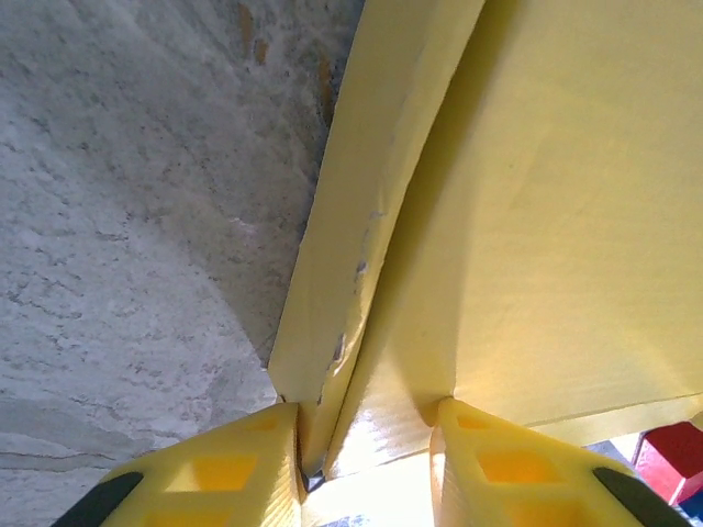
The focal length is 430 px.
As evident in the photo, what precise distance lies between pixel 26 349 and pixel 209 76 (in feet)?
0.216

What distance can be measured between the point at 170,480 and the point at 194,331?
1.58 inches

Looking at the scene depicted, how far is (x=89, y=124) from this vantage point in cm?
6.6

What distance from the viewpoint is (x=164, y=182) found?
7.5 cm

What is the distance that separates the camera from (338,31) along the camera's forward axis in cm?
7.1

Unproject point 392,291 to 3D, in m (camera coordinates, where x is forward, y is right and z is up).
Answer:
(0.072, 0.006, -0.005)

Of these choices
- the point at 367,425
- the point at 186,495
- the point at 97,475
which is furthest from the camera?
the point at 97,475

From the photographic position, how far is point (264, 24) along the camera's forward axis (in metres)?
0.066

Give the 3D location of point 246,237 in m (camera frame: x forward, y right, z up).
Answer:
(0.088, -0.022, 0.005)

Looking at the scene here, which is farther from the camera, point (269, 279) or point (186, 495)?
point (269, 279)

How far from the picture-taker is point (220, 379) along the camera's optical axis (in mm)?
109

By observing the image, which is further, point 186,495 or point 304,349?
point 304,349

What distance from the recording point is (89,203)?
7.3 cm

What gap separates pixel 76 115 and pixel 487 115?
0.061m

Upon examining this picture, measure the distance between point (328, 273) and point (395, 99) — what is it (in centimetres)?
3.3

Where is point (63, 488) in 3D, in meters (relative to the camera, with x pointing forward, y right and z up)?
(0.113, -0.078, -0.059)

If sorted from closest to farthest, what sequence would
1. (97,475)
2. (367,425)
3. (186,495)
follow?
(186,495), (367,425), (97,475)

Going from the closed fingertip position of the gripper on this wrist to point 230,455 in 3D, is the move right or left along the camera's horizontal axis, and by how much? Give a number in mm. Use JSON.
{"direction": "left", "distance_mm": 22}

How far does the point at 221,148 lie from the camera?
7.5cm

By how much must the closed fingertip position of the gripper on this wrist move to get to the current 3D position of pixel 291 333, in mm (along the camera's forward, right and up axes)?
(3, -16, 20)

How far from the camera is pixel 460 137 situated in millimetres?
61

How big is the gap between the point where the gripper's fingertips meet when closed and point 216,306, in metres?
0.041

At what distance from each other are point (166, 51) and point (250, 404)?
9.0 centimetres

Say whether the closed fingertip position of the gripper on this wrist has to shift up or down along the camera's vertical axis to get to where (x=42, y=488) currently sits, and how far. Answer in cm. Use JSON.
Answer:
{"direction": "down", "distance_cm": 2.3}

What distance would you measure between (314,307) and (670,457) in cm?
29.3

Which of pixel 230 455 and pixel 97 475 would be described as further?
pixel 97 475

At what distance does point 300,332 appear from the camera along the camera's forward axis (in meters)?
0.091
